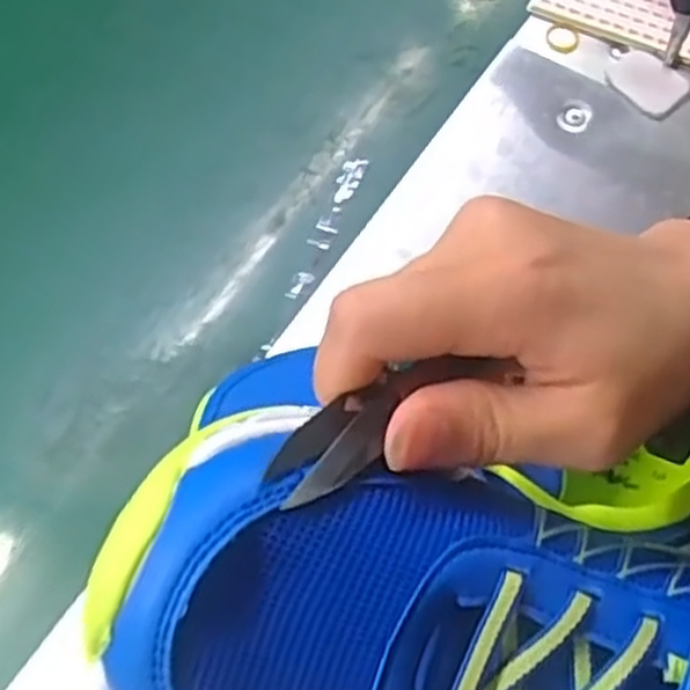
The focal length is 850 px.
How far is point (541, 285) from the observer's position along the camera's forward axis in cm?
20.9

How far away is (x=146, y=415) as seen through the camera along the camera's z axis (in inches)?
19.20

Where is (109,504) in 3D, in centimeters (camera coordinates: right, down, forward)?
(-11.0, 7.3, 47.8)

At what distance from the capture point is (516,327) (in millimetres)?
208

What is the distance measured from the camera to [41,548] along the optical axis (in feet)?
1.549

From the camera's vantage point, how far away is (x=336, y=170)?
20.36 inches

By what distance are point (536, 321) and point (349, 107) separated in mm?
357

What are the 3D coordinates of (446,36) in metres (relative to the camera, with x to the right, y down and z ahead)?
(0.066, -0.201, 0.533)

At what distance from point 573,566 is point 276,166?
0.358m

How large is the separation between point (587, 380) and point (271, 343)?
0.291 m

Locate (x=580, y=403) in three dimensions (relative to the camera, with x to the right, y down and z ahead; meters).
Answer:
(0.060, 0.015, 0.214)

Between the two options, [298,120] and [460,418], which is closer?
[460,418]

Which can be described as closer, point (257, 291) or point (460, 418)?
point (460, 418)

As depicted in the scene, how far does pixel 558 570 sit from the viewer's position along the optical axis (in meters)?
0.217

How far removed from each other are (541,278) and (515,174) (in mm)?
282

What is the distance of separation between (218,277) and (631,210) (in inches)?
9.27

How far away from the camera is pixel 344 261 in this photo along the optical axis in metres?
0.488

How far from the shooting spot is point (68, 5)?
1.963 ft

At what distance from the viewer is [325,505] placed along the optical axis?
0.201 metres

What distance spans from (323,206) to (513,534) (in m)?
0.321
